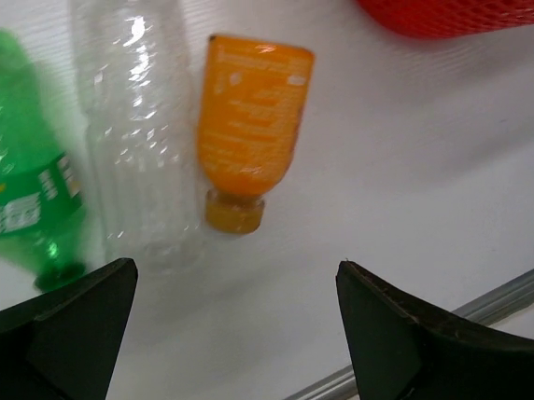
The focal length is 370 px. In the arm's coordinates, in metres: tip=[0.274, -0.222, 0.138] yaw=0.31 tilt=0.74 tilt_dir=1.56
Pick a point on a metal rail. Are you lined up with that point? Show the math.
Metal rail: pixel (330, 387)
Spot straight below the gripper: (195, 218)
Error right in the image ≈ 0.118 m
Error up in the image ≈ -0.164 m
Image right, in the arm's axes = (cos(yaw), sin(yaw)) = (cos(0.31), sin(0.31)) = (0.952, 0.305)
Image up, in the arm's axes = (-sin(yaw), cos(yaw)) = (-0.305, 0.952)
Move = error right × image right + error up × image up = 0.118 × (0.952, 0.305) + (-0.164) × (-0.305, 0.952) = (0.162, -0.120) m
Target = tip + move = (0.274, -0.222) + (0.162, -0.120) = (0.436, -0.342) m
Distance to move = √(0.162² + (-0.120)²) = 0.202 m
Lined up (within 0.02 m)? 0.202 ≥ 0.02, so no
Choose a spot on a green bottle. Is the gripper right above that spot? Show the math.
Green bottle: pixel (17, 186)
Spot straight below the gripper: (195, 218)
Error right in the image ≈ -0.097 m
Error up in the image ≈ 0.030 m
Image right, in the arm's axes = (cos(yaw), sin(yaw)) = (cos(0.31), sin(0.31)) = (0.952, 0.305)
Image up, in the arm's axes = (-sin(yaw), cos(yaw)) = (-0.305, 0.952)
Move = error right × image right + error up × image up = -0.097 × (0.952, 0.305) + 0.030 × (-0.305, 0.952) = (-0.101, -0.001) m
Target = tip + move = (0.274, -0.222) + (-0.101, -0.001) = (0.173, -0.223) m
Distance to move = √((-0.101)² + (-0.001)²) = 0.101 m
Lined up (within 0.02 m)? 0.101 ≥ 0.02, so no
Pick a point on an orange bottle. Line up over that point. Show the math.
Orange bottle: pixel (253, 112)
Spot straight below the gripper: (195, 218)
Error right in the image ≈ 0.025 m
Error up in the image ≈ 0.069 m
Image right, in the arm's axes = (cos(yaw), sin(yaw)) = (cos(0.31), sin(0.31)) = (0.952, 0.305)
Image up, in the arm's axes = (-sin(yaw), cos(yaw)) = (-0.305, 0.952)
Move = error right × image right + error up × image up = 0.025 × (0.952, 0.305) + 0.069 × (-0.305, 0.952) = (0.003, 0.073) m
Target = tip + move = (0.274, -0.222) + (0.003, 0.073) = (0.277, -0.149) m
Distance to move = √(0.003² + 0.073²) = 0.073 m
Lined up before moving (within 0.02 m)? 0.073 ≥ 0.02, so no
